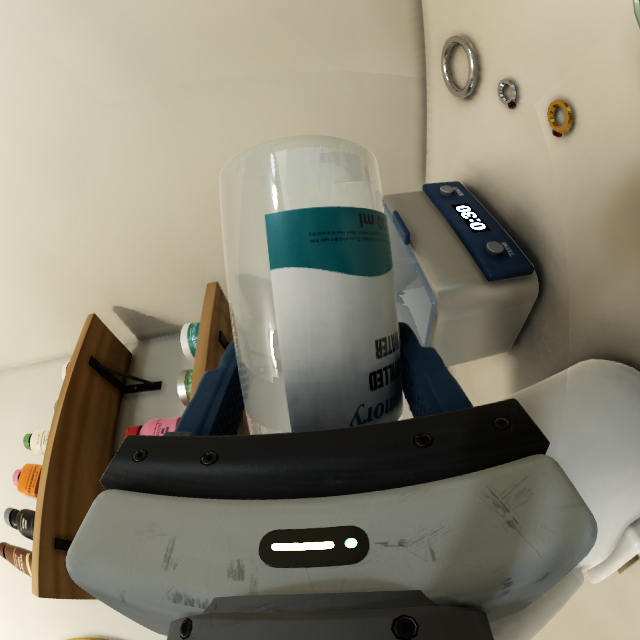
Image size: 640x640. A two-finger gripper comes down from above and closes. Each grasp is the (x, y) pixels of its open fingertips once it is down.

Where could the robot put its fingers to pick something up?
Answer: [[459, 28], [463, 104]]

